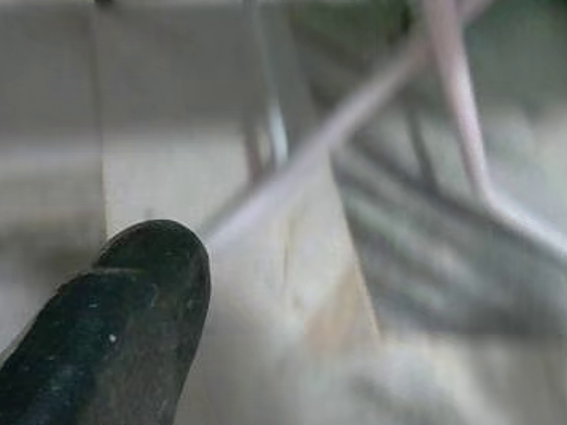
I'd like to know the distance between the point at column 508, row 96 and the point at column 250, row 261. Give it in centimeters. No need to be exact. Format: JSON
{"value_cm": 47}
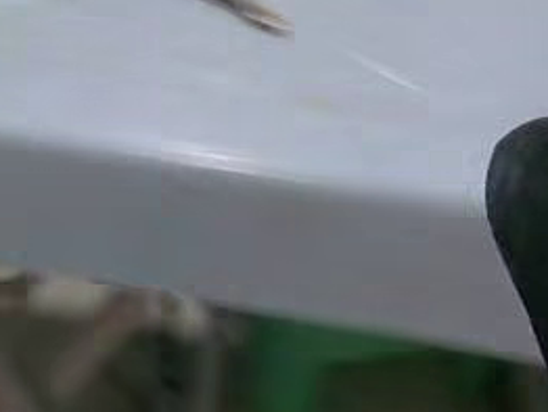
I'd like to know the distance between the point at column 542, row 222 and the point at column 413, row 136. Give it in centimeters. No need to be exact. Format: JSON
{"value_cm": 12}
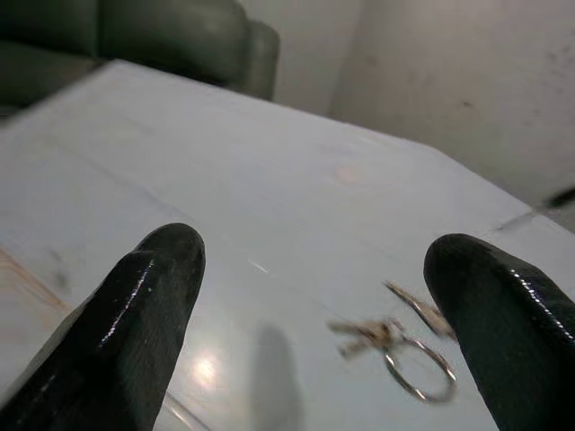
I'd like to know the distance between the point at column 405, row 235 and the point at column 19, row 149. Give it in centimeters. No need to be exact. Format: JSON
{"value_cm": 37}
